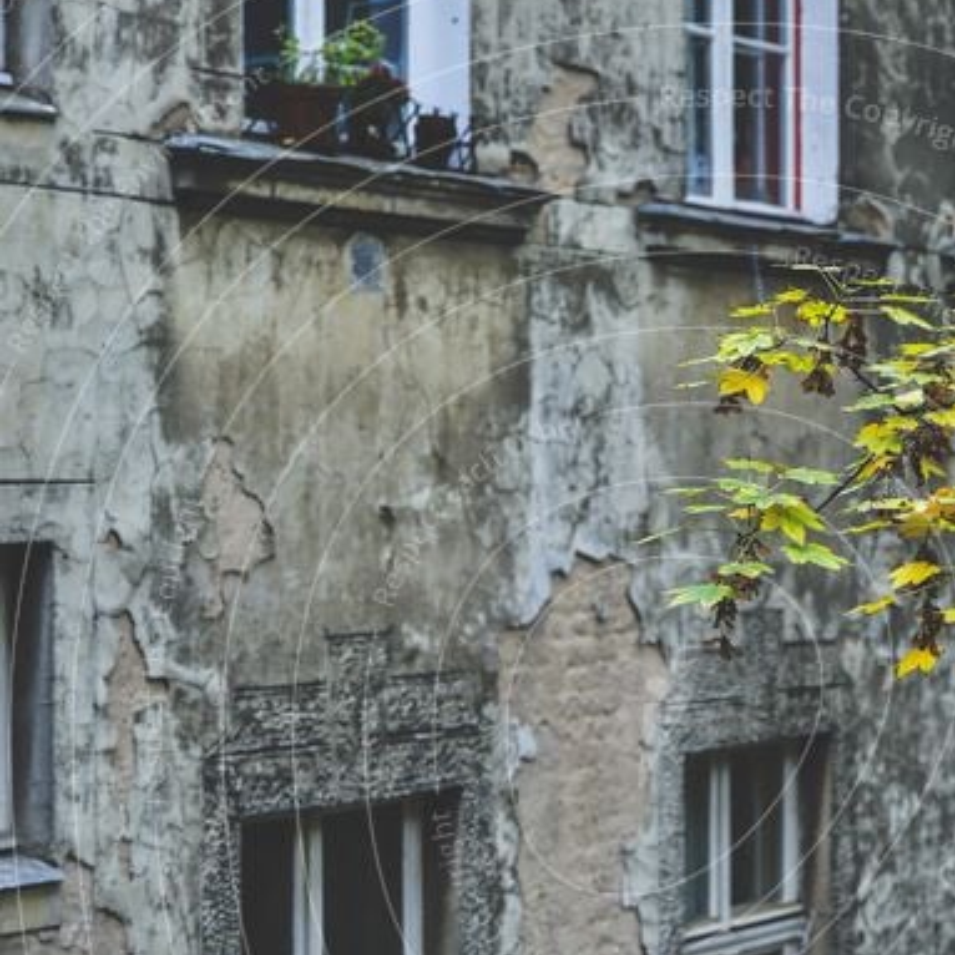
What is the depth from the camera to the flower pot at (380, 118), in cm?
734.8
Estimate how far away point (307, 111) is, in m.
7.027
